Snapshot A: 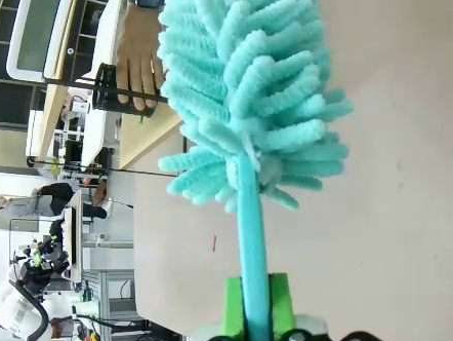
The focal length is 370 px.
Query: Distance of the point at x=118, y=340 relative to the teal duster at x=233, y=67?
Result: ~252.1 cm
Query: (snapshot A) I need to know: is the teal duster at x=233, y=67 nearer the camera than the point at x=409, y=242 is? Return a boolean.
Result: True
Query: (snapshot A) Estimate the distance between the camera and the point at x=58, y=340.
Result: ~270.7 cm
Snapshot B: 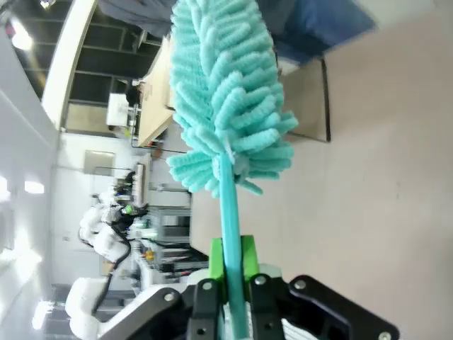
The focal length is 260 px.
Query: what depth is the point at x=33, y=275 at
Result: ~327.9 cm
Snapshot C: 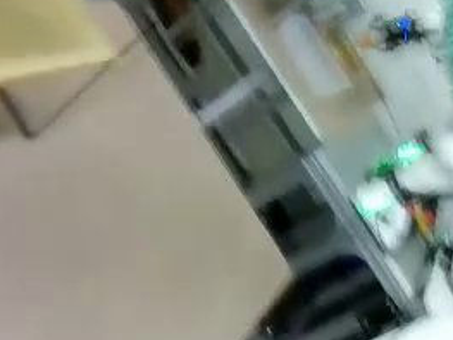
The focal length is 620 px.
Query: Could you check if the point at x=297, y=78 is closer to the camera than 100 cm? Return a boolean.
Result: False
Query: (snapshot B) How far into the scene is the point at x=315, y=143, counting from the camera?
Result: ~56.6 cm
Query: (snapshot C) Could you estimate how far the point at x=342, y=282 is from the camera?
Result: ~229.6 cm
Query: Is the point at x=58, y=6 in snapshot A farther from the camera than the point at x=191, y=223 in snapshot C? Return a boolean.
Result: False
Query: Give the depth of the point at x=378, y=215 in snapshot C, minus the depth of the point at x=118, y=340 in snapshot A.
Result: -30.0 cm
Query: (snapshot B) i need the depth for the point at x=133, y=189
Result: ~246.1 cm
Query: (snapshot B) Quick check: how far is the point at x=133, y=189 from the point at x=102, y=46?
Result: ~464.3 cm
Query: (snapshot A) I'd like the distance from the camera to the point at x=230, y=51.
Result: ~14.8 cm
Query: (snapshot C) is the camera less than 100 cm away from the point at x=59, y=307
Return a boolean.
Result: True
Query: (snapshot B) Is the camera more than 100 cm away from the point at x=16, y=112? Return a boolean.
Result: True
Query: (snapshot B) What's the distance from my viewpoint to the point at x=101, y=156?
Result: ~528.9 cm
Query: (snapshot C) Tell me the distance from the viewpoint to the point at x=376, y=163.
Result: ~238.3 cm
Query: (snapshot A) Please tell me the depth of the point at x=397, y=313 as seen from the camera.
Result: ~36.3 cm
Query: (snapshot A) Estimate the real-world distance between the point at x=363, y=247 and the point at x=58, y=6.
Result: ~51.1 cm
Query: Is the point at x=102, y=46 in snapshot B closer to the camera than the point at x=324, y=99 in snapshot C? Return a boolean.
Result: False
